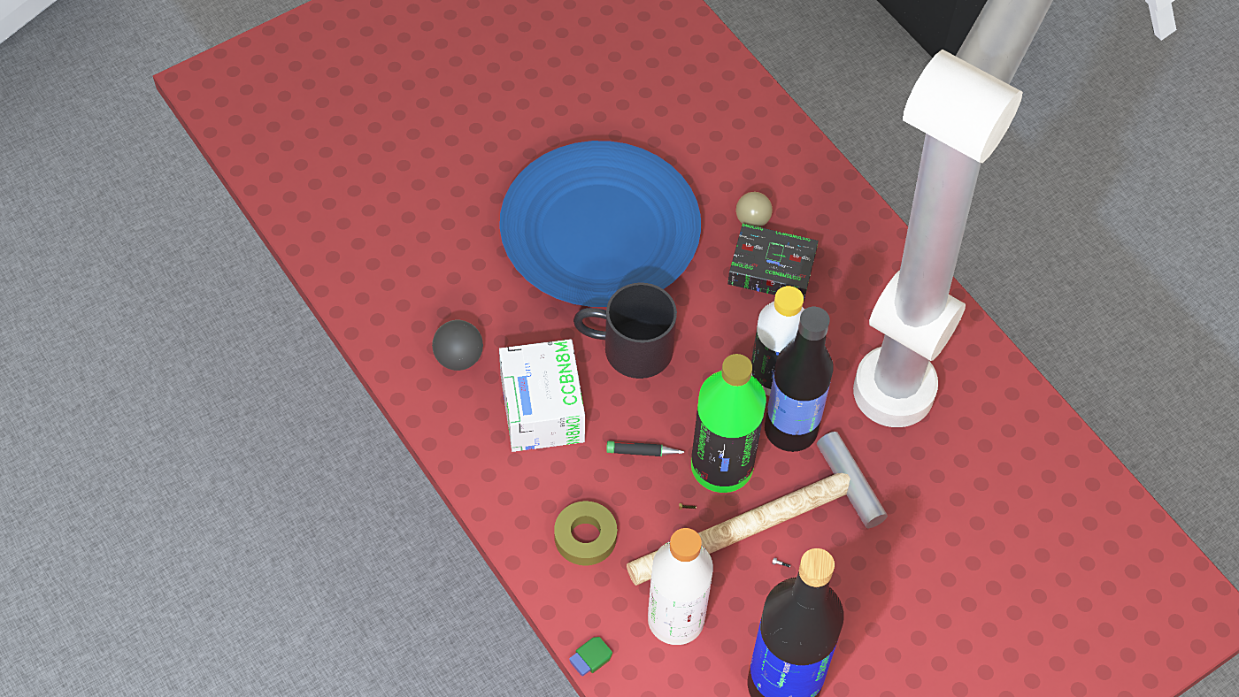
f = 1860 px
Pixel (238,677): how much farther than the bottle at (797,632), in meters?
0.87
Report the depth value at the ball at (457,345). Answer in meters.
2.05
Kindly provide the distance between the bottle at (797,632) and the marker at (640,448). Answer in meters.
0.38
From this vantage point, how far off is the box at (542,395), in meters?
2.01
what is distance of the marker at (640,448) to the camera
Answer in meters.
2.04
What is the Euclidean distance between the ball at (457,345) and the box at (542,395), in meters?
0.12
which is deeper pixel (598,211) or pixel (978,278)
pixel (978,278)
